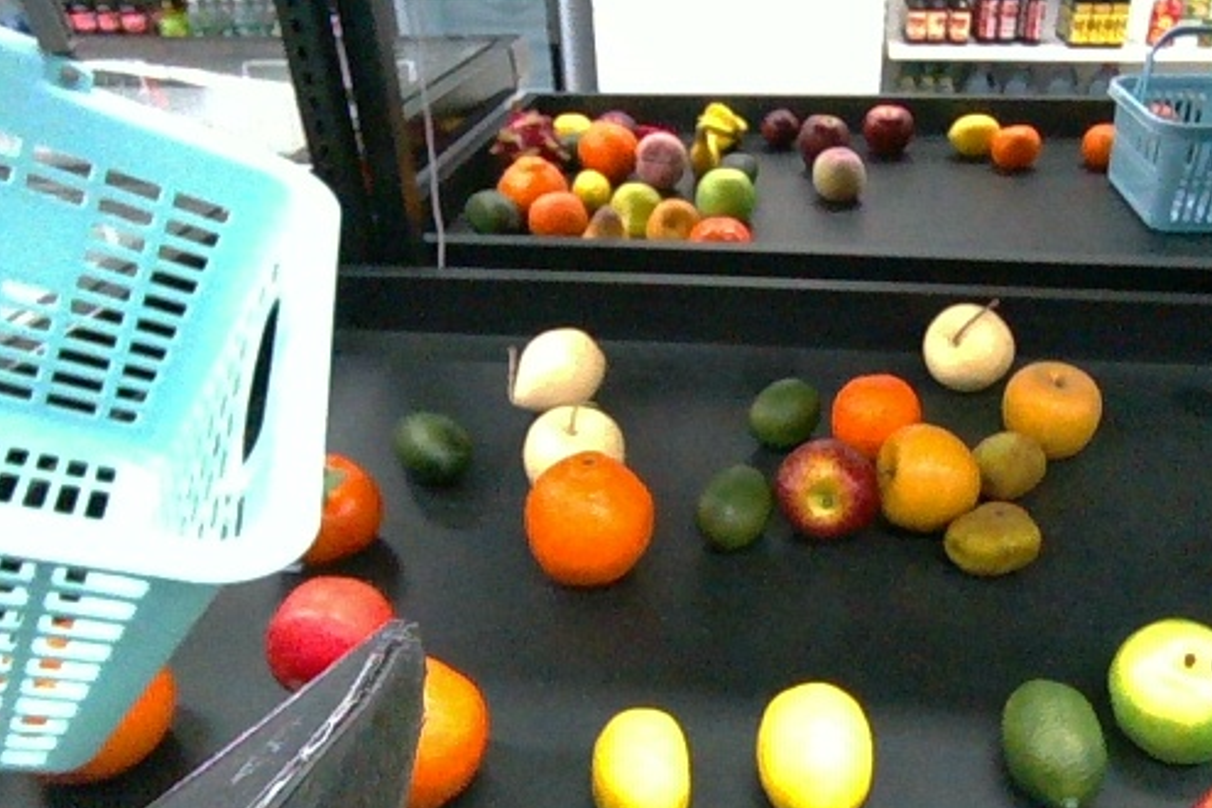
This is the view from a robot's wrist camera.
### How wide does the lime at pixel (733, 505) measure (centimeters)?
I'd say 5.7 centimeters.

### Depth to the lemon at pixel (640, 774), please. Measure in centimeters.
Roughly 55.0 centimeters from the viewpoint.

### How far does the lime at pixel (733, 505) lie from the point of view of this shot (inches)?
The lime at pixel (733, 505) sits about 30.4 inches away.

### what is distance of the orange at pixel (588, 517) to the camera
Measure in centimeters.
Somewhere near 71.0 centimeters.

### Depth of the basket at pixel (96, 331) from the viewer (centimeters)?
Roughly 54.4 centimeters.

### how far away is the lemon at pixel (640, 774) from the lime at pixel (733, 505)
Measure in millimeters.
It's about 266 millimeters.

